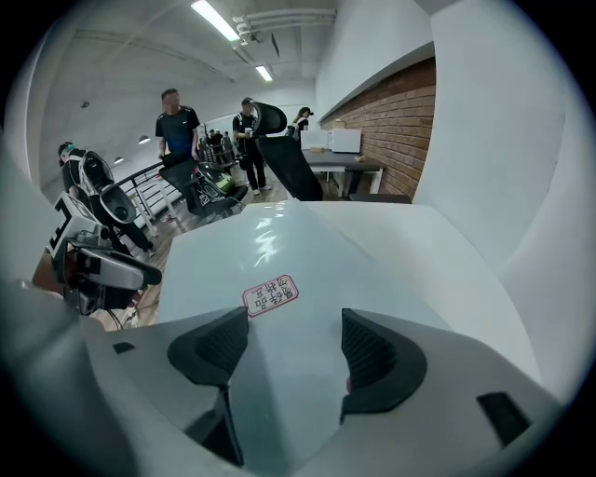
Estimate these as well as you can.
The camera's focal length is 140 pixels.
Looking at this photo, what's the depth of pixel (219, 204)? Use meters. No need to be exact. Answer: 1.17
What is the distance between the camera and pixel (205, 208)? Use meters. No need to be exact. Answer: 1.15
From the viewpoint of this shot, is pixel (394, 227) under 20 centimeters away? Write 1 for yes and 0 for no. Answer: 0
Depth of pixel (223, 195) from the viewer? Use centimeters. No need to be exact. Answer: 118
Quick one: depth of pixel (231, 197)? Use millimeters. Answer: 1229
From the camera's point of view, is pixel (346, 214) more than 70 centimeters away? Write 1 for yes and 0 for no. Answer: 0
